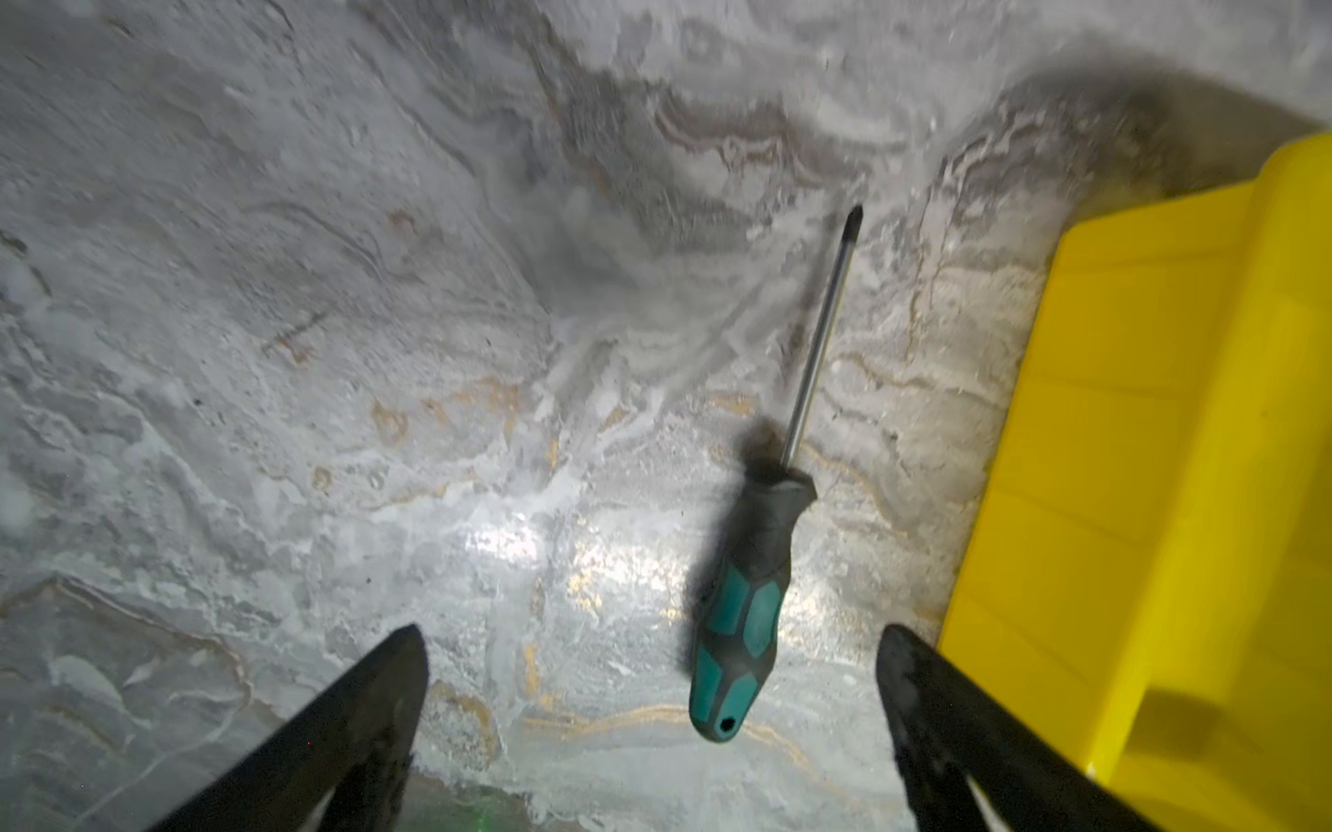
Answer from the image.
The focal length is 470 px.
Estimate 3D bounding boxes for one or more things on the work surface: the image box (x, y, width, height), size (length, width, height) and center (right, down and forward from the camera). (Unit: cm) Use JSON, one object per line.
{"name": "green black screwdriver", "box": [690, 205, 173, 537], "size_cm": [19.6, 2.7, 3.2], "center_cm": [4.4, 2.1, 18.4]}

